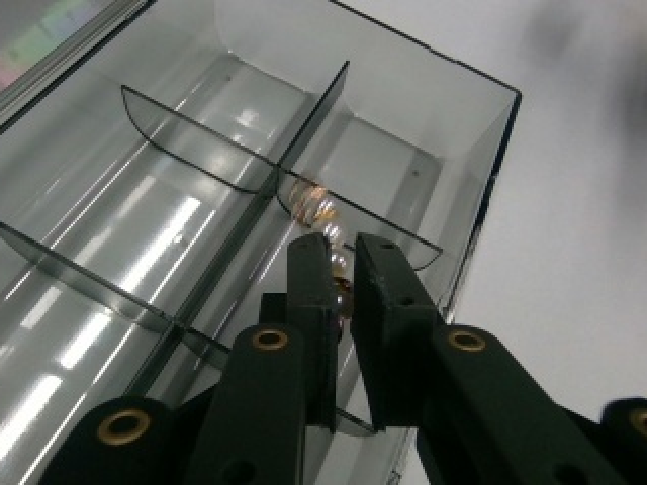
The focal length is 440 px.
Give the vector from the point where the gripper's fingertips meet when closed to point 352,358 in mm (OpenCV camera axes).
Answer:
(5, 31, 27)

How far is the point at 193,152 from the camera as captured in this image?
0.165 m

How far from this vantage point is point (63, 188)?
147mm

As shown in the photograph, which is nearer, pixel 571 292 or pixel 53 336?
pixel 53 336

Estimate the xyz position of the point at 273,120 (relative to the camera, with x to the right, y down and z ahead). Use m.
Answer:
(-0.021, -0.051, 0.180)

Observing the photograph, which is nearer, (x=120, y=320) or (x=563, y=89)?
(x=120, y=320)

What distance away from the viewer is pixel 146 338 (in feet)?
0.433

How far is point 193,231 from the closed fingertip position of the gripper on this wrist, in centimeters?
6.4

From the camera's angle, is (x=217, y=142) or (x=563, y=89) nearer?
(x=217, y=142)

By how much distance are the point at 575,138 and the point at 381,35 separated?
0.402 feet

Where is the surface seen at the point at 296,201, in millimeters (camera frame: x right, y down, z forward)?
(-10, -15, 160)

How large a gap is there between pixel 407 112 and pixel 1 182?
0.152 m

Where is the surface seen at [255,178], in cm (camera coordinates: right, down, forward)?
(-2.6, -2.4, 16.6)

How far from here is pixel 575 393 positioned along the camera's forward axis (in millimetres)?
157

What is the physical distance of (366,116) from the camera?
0.190 m

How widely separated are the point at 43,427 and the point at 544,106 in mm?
247

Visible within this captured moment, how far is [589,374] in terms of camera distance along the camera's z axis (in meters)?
0.162

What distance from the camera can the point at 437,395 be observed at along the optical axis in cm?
6.7

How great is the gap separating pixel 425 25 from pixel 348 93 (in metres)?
0.082

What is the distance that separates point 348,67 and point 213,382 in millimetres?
126

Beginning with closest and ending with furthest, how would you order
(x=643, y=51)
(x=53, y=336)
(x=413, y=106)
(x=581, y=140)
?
(x=53, y=336), (x=413, y=106), (x=581, y=140), (x=643, y=51)

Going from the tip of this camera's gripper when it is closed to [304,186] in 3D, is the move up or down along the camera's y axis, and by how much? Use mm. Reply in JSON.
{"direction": "up", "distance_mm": 27}

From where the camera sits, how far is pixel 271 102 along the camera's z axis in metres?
0.185

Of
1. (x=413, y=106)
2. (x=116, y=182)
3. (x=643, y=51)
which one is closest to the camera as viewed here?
(x=116, y=182)

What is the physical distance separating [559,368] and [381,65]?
5.01 inches

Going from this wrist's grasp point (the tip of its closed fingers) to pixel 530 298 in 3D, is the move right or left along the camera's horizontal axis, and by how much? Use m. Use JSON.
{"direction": "right", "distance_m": 0.074}

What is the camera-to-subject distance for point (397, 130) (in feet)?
0.624
